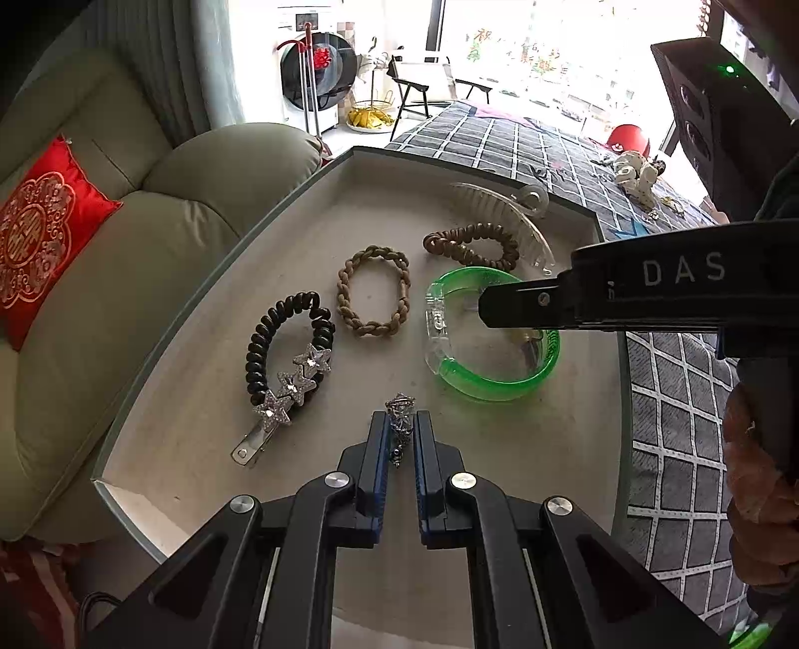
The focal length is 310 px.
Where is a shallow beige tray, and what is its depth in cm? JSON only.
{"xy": [165, 472], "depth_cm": 10.4}
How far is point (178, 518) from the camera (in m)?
0.096
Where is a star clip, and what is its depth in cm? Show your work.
Position in the image: (314, 359)
Edge pixels: (302, 374), (328, 349)
Span in the image = √((328 − 302)² + (374 − 349)²) = 36 px
Actual span ≈ 1.6 cm
Depth = focal length × actual span / span in the image = 310 × 1.6 / 36 = 13.8 cm
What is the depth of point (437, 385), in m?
0.143
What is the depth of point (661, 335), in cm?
17.9
